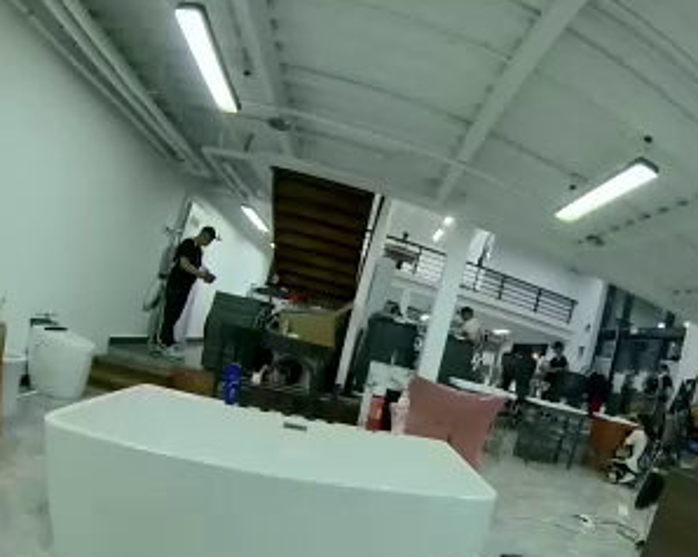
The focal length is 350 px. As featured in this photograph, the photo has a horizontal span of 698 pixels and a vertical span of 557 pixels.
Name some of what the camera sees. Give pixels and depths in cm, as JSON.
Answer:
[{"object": "bathtub", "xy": [258, 509], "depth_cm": 87.2}]

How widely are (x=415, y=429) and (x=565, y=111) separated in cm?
231.2

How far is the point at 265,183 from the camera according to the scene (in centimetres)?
475.8

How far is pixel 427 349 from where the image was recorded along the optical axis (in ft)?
12.086

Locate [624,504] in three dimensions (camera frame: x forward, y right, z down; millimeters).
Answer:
(2044, 2382, 1986)

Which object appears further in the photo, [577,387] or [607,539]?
[577,387]

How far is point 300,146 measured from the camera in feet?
13.225

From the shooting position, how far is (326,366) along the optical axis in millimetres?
3619

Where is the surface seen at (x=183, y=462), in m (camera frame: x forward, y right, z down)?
(0.897, -0.471, 0.443)

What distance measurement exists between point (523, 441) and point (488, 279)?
2.294m

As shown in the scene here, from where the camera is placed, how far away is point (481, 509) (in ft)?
2.827

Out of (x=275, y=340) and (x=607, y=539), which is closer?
(x=607, y=539)

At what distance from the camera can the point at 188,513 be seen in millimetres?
875

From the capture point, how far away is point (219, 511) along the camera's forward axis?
874 millimetres

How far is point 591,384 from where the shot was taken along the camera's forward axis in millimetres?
3757

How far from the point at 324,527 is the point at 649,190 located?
332.2 centimetres

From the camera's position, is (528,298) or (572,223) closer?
(572,223)

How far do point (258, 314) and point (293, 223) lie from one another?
4.846 ft
